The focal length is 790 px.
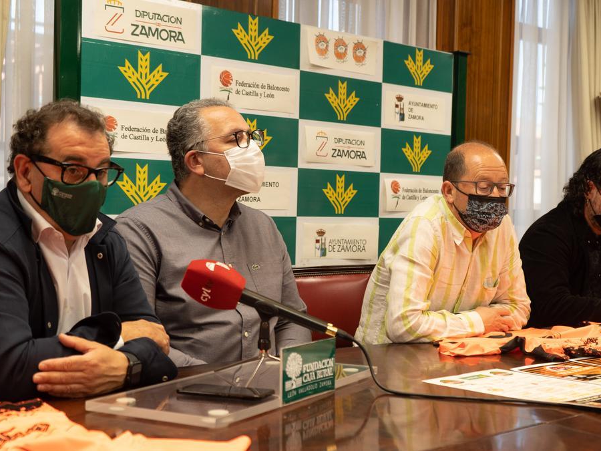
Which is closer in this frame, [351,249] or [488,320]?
[488,320]

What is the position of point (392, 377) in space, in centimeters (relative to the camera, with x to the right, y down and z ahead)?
(20, 32, 168)

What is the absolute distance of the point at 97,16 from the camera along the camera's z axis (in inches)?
134

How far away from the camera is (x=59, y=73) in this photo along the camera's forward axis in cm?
335

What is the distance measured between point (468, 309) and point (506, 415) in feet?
4.49

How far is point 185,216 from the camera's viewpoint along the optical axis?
93.8 inches

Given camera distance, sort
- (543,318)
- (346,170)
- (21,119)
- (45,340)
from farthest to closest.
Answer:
(346,170) → (543,318) → (21,119) → (45,340)

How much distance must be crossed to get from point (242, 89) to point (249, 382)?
2672mm

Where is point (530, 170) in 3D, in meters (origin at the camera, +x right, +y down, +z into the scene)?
(1.79, -0.43, 6.13)

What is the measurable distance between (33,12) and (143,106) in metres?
0.71

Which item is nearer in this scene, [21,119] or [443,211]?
[21,119]

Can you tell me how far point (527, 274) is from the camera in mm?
3076

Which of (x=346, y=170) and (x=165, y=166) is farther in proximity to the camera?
(x=346, y=170)

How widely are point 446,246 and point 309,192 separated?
1.67m

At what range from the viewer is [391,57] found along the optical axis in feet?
15.0

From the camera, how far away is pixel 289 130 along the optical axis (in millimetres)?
4133

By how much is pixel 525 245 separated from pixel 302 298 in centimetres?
98

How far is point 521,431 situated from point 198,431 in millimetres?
512

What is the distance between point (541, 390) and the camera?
1540mm

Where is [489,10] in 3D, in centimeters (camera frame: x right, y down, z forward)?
(134, -153, 562)

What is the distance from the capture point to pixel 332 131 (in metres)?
4.31

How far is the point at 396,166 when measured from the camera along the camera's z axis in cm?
461

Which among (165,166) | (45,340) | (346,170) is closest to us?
(45,340)
